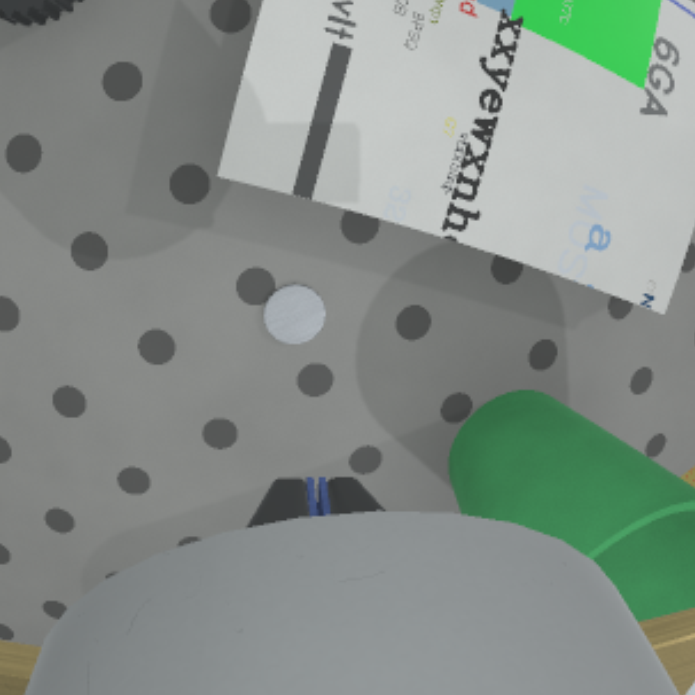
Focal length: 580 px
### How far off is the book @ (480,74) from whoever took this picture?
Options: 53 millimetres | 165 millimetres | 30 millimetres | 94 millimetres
165 millimetres

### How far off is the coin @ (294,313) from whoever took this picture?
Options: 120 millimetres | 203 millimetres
203 millimetres

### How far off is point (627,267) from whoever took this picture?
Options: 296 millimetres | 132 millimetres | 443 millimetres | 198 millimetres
198 millimetres

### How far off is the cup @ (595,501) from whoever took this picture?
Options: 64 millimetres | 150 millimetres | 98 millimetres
150 millimetres

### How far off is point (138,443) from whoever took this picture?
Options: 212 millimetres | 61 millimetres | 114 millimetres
212 millimetres

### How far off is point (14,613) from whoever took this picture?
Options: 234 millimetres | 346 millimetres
234 millimetres

